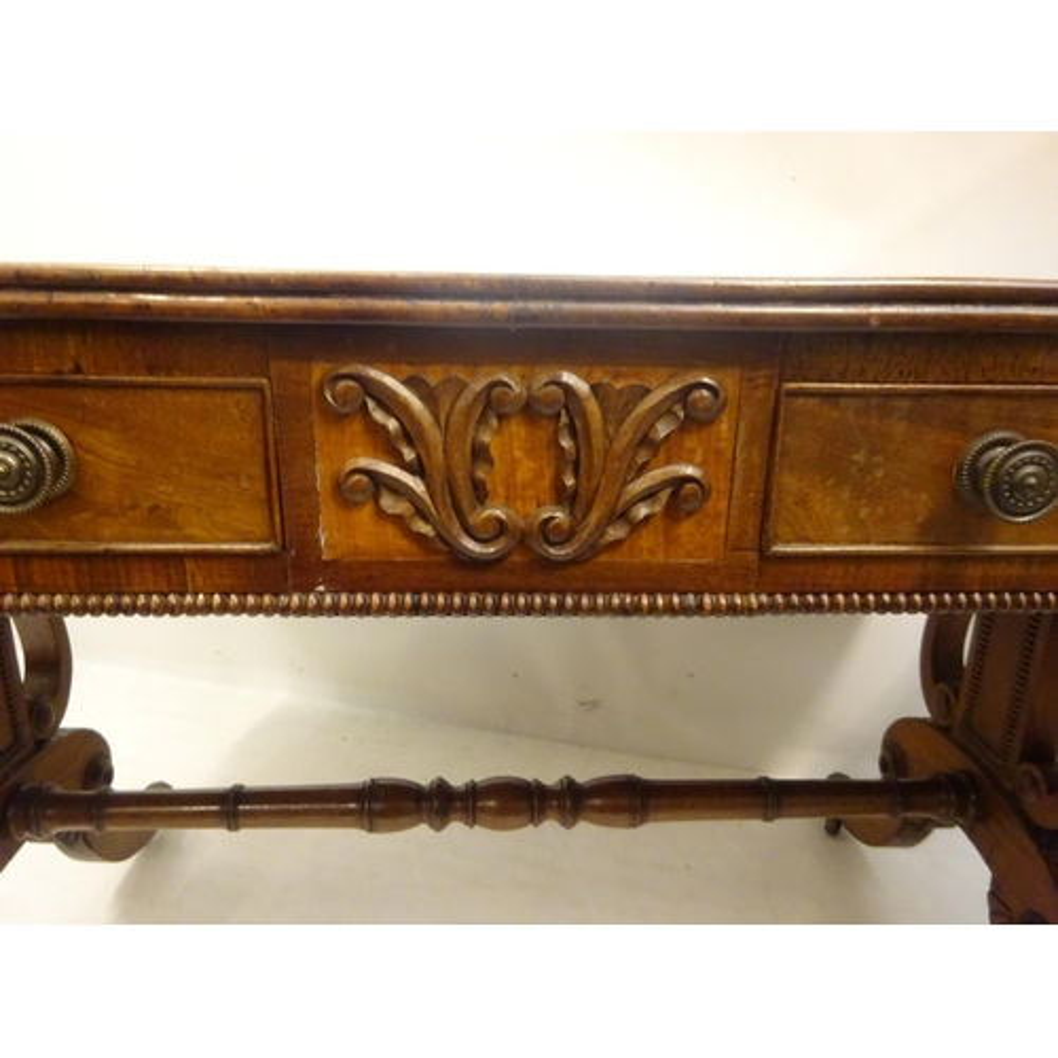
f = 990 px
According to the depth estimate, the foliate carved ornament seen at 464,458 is 572mm from the camera.
